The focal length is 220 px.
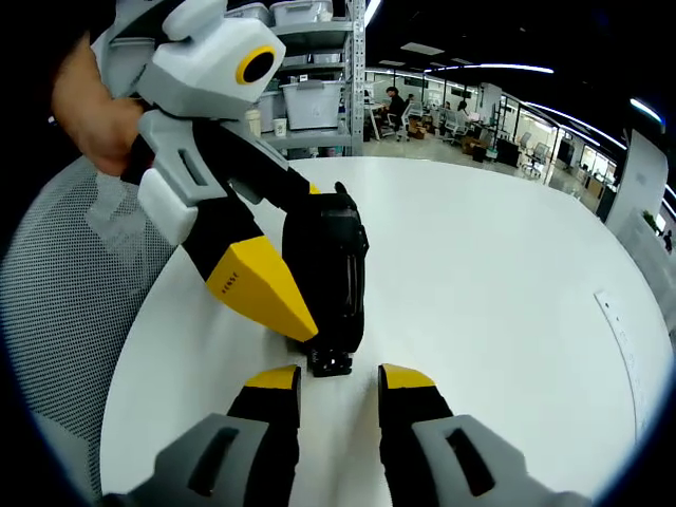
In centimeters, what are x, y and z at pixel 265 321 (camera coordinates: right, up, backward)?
(-3.1, -2.4, -8.4)

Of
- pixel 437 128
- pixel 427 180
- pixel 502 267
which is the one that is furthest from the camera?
pixel 437 128

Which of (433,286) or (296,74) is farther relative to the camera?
(296,74)

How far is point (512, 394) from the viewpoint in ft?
0.352

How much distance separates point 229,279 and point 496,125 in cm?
539.4

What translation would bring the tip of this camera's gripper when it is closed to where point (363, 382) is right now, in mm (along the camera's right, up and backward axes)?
(10, -17, -4)

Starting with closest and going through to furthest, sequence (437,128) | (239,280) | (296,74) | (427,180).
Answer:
(239,280) → (427,180) → (296,74) → (437,128)

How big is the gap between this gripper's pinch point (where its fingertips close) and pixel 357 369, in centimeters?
1.6

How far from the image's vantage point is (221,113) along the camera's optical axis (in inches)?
4.00

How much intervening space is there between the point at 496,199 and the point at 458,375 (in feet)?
1.212

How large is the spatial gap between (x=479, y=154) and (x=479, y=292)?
14.600ft

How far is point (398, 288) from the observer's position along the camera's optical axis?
18.9 centimetres

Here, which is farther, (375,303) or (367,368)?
(375,303)

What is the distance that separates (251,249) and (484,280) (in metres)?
0.212

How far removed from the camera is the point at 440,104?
4141 mm

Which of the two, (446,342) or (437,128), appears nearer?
(446,342)

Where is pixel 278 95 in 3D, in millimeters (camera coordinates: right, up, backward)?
(-336, 867, -894)

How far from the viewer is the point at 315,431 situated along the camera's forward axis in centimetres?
10.4

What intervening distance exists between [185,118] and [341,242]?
0.116 m

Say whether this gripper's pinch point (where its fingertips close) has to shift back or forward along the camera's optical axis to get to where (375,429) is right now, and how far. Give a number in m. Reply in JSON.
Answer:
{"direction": "back", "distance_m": 0.020}

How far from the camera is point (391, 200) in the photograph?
312 millimetres

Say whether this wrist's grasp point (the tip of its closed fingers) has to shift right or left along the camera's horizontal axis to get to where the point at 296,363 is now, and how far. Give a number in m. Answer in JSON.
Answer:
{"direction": "left", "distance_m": 0.036}

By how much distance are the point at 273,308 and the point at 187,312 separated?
0.145 m

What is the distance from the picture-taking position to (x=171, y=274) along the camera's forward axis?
0.654 feet

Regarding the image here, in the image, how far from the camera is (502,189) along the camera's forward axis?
1.282 ft

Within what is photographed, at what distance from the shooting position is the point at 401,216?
27.8cm

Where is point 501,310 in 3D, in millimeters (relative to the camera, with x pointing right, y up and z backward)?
(147, -45, -166)
